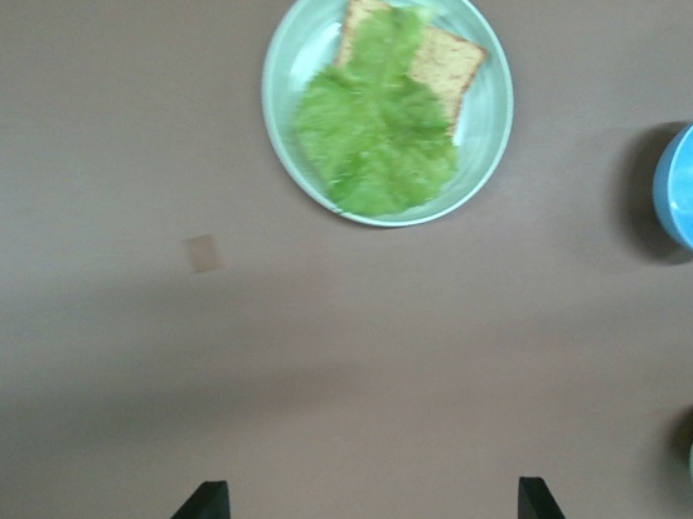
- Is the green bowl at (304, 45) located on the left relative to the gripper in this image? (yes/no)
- Yes
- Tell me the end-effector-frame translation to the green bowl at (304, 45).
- Left by 2.8 inches, up by 9.7 inches and forward by 9.6 inches
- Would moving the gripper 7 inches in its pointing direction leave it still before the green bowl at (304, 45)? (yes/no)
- Yes
